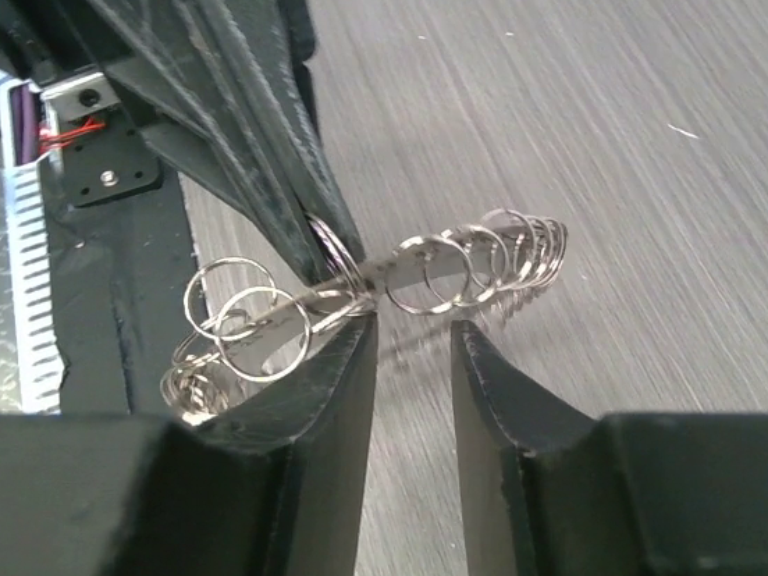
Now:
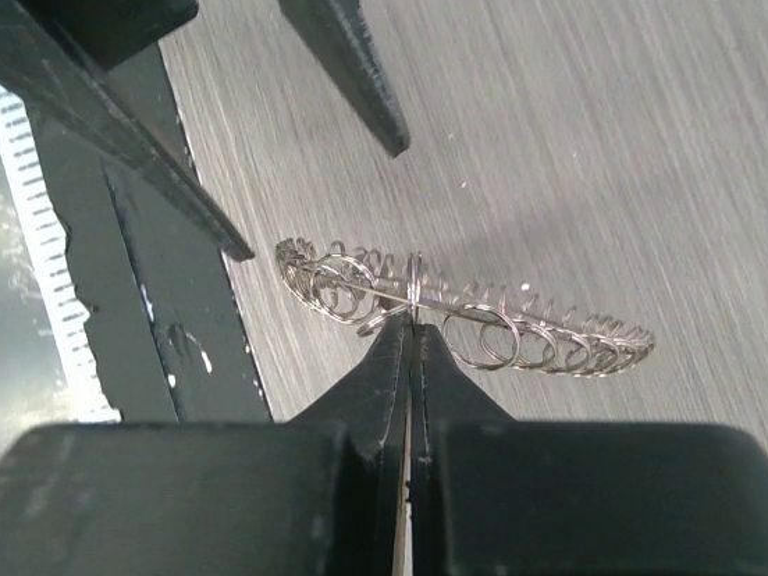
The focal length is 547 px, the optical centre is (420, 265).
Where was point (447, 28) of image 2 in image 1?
[452, 168]
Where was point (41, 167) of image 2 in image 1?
[51, 304]
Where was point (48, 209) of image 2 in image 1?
[50, 343]
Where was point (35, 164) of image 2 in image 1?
[45, 299]
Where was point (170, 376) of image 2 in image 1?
hidden
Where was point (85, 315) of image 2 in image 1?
hidden
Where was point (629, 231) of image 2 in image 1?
[650, 351]
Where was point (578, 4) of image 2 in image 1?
[571, 146]
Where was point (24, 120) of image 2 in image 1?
[43, 257]
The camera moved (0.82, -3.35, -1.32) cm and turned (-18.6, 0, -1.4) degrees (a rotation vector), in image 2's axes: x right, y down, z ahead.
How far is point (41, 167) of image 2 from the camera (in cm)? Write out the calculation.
Match in image 1: (51, 304)
Lens distortion: small
Without the rotation = (51, 304) rotated by (18.6, 0, 1.4) degrees = (40, 114)
Disparity in y = 114 - 167 = -53 px
Pixels from centre = 114 - 265 = -151 px
Depth = (focal length * move down - pixels from centre * move ahead) / disparity = (547 * (-3.35) - (-151) * (-1.32)) / (-53) = (-1832.45 - 199.32) / (-53) = -2031.77 / (-53) = 38.3 cm
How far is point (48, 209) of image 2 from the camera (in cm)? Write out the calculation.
Match in image 1: (50, 343)
Lens distortion: small
Without the rotation = (50, 343) rotated by (18.6, 0, 1.4) degrees = (47, 155)
Disparity in y = 155 - 209 = -54 px
Pixels from centre = 155 - 265 = -110 px
Depth = (focal length * move down - pixels from centre * move ahead) / disparity = (547 * (-3.35) - (-110) * (-1.32)) / (-54) = (-1832.45 - 145.2) / (-54) = -1977.65 / (-54) = 36.6 cm
